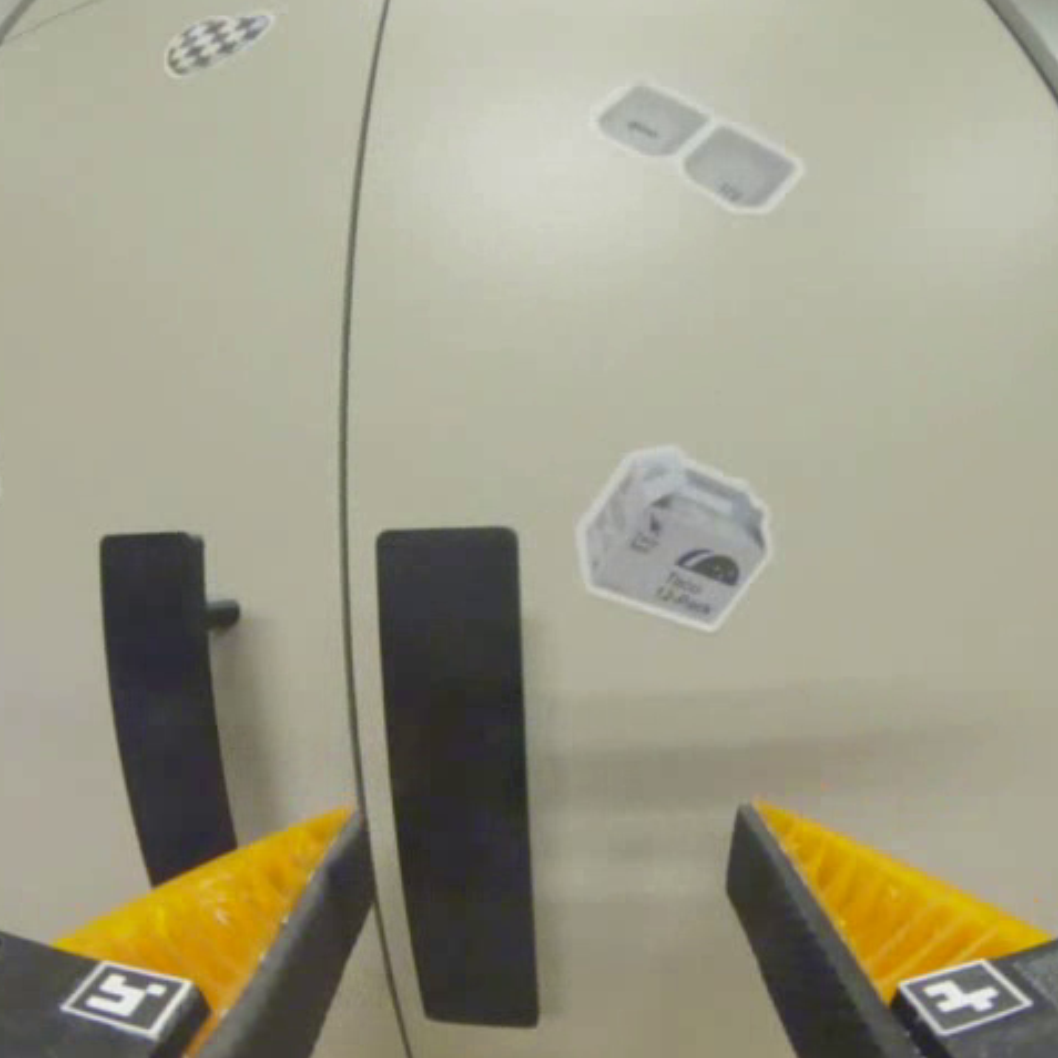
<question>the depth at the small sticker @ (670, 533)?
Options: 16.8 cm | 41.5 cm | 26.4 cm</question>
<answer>16.8 cm</answer>
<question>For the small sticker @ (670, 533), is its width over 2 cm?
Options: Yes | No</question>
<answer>Yes</answer>
